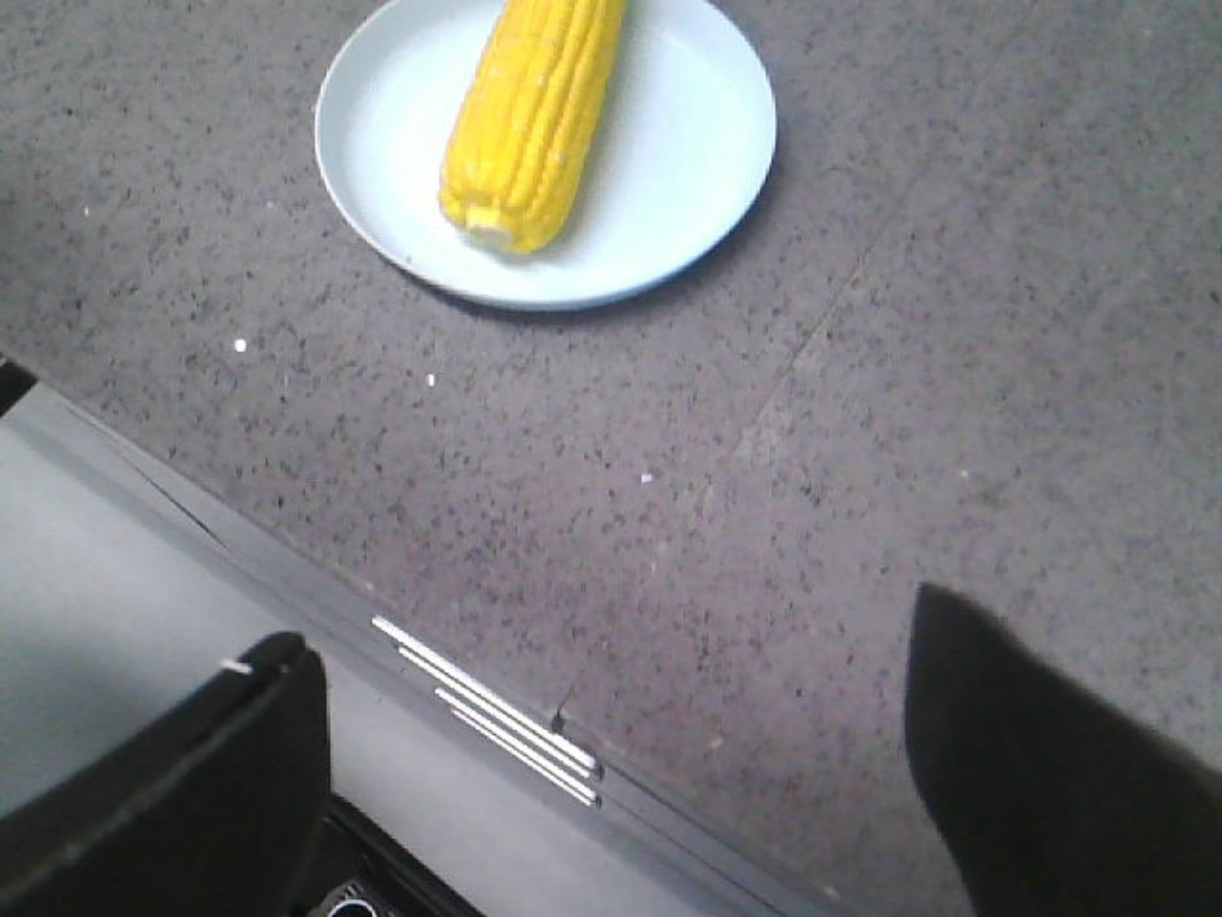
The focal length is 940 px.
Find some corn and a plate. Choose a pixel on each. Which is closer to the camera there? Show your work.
Corn: pixel (531, 106), depth ≈ 34.5 cm
Plate: pixel (680, 157), depth ≈ 39.3 cm
Comparison: 34.5 < 39.3
Closer to the camera: corn
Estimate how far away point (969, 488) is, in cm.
33.2
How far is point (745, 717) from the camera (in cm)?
29.7
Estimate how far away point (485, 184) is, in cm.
33.7
